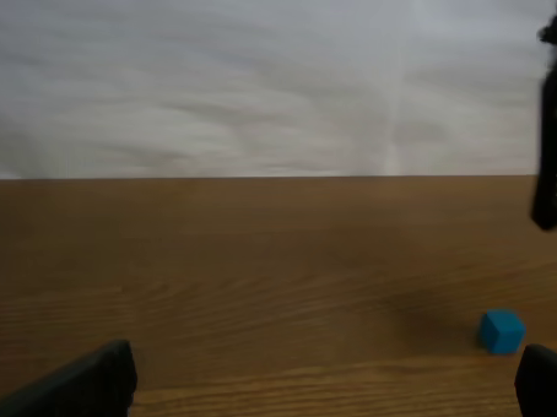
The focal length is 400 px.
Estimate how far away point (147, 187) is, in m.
0.577
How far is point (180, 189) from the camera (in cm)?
57.7
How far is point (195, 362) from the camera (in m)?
0.313
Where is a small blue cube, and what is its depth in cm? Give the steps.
Pixel: (503, 330)
Edge pixels: (479, 331), (524, 331)
Size in pixels = 524 - 479 = 45 px
True size ≈ 3.7 cm
Distance = focal length * true size / size in pixels = 400 * 3.7 / 45 = 32.9 cm
